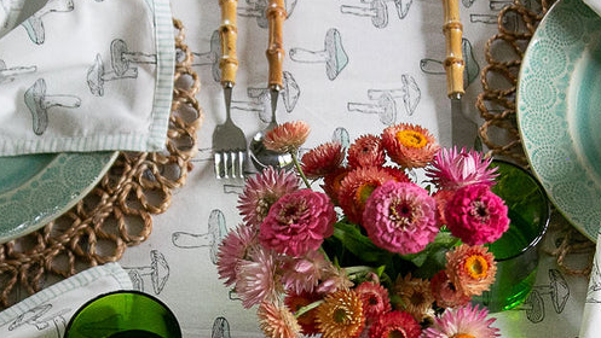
camera range to the flower bouquet located at 370,251 = 88 cm
